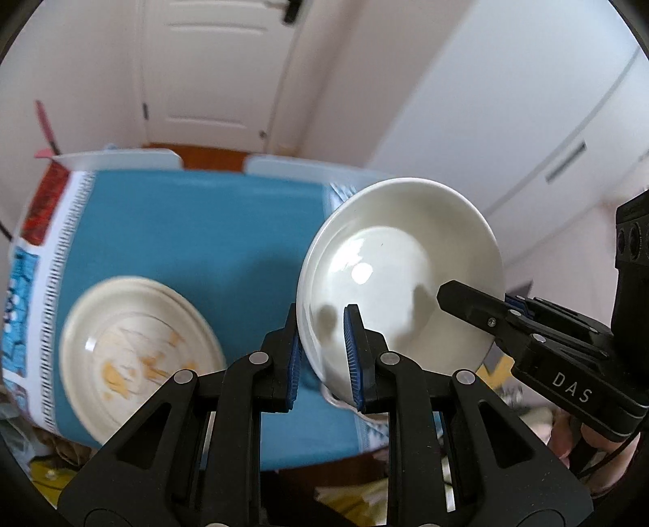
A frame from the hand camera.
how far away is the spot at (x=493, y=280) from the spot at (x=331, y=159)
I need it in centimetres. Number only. 66.7
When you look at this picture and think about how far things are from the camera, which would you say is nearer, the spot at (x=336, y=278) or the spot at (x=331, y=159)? spot at (x=336, y=278)
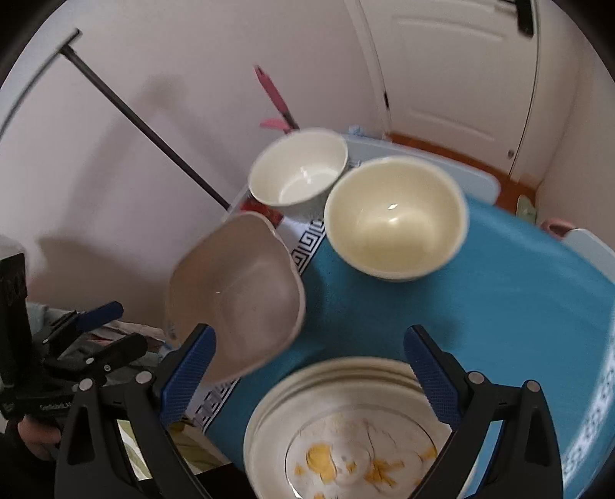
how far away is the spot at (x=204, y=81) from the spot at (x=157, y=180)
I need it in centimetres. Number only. 27.1
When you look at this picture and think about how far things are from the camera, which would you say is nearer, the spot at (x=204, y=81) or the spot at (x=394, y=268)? spot at (x=394, y=268)
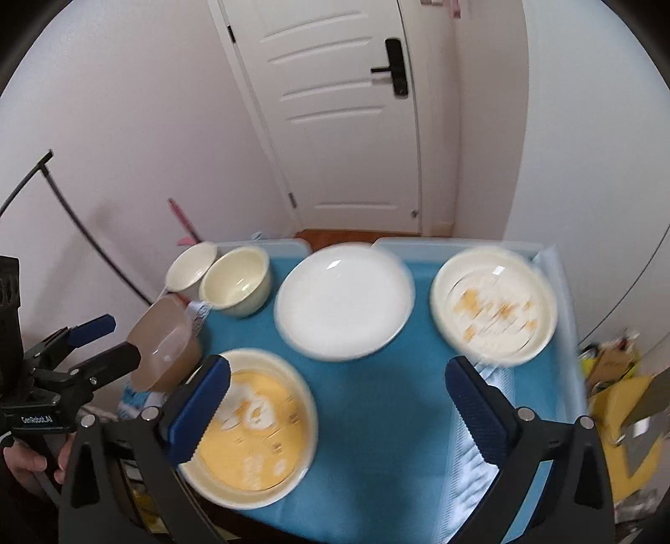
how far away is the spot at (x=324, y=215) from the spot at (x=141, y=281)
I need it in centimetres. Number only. 100.2
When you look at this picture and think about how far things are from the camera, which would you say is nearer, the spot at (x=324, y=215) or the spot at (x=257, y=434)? spot at (x=257, y=434)
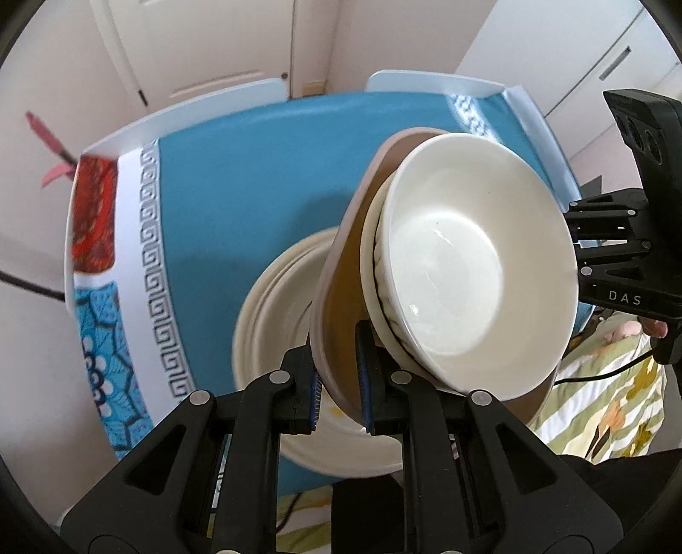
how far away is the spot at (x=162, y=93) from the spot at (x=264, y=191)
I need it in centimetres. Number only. 111.7
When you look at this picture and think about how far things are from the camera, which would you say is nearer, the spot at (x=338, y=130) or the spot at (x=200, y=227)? spot at (x=200, y=227)
